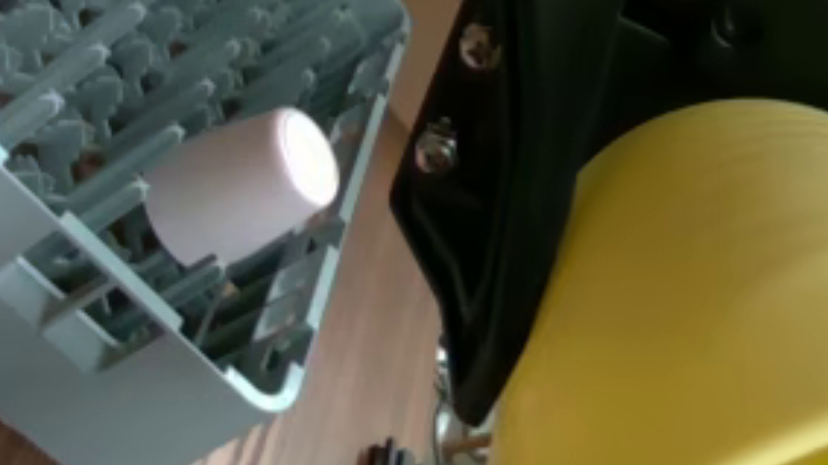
Query: Could you tell me how long the pink cup at pixel (244, 179) is in the real world? Round it.
Result: 4 inches.
Query: Width of the pink cup at pixel (244, 179) please. Round it.
Result: 3 inches.
Query: Where along the depth axis is the pink cup at pixel (244, 179), counting from the camera? Round it.
Result: 19 inches.
